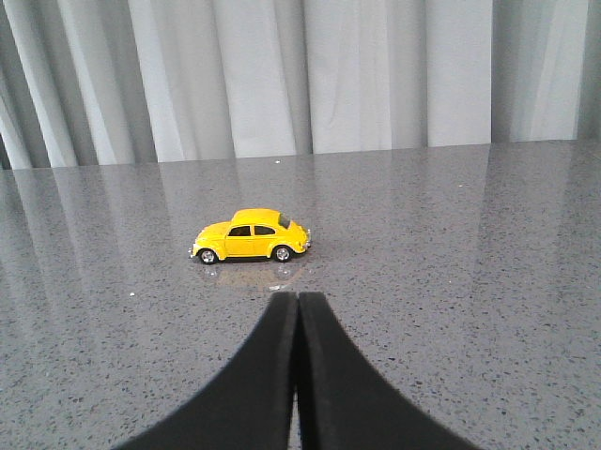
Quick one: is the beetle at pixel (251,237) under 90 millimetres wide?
Yes
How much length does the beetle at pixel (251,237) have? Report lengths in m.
Approx. 0.102 metres
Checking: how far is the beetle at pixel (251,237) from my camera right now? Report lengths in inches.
Approx. 16.2 inches
